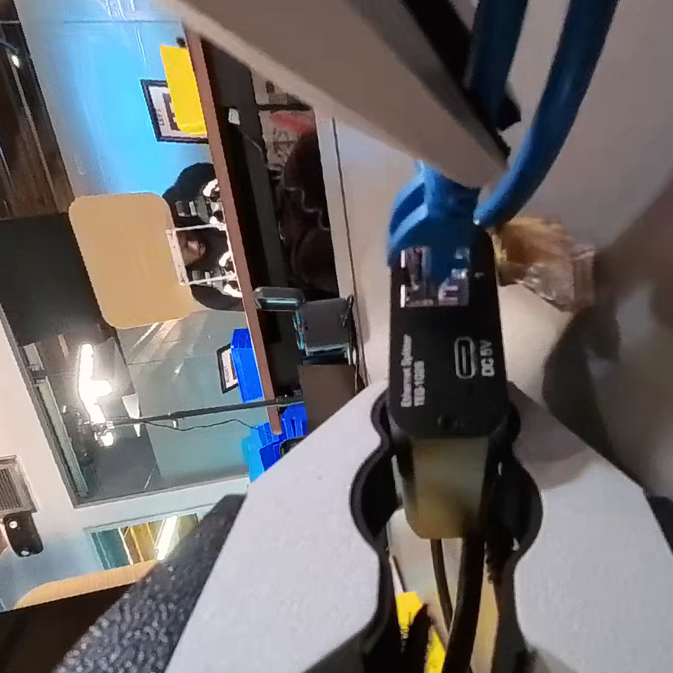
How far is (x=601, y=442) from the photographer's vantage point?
0.105m

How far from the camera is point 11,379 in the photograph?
3.983 metres

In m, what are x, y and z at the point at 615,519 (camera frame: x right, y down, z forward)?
(0.043, 0.028, 0.077)

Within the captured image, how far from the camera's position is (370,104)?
7.4 cm

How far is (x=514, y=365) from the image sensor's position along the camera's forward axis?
0.148 m

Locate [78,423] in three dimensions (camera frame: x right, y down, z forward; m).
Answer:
(-1.683, 0.659, 4.238)

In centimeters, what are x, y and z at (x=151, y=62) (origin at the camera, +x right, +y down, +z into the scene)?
(-94.3, -145.9, 377.0)

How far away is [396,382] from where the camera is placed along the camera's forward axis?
9.8 cm

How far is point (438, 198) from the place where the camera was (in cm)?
10.0

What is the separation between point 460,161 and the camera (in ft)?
0.272

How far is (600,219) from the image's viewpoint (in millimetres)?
99

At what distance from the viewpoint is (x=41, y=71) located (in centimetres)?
374.2
